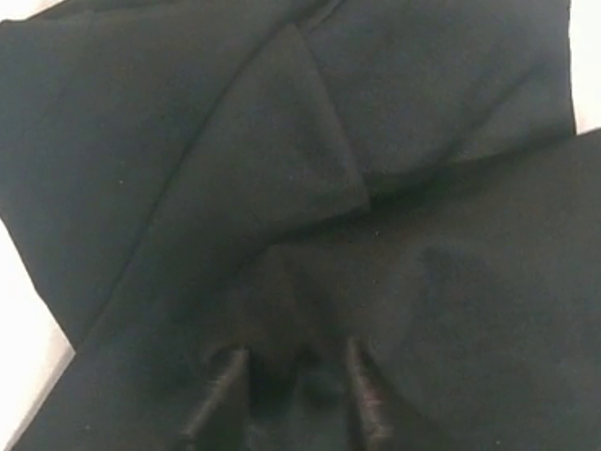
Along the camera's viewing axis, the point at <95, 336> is 15.2 cm out.
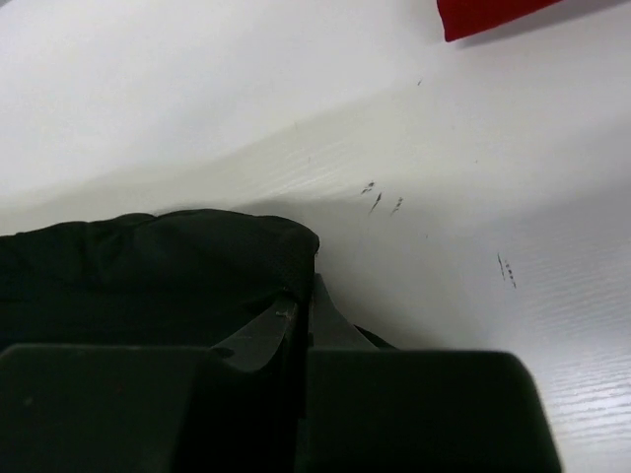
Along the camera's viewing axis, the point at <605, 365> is 21.6 cm out.
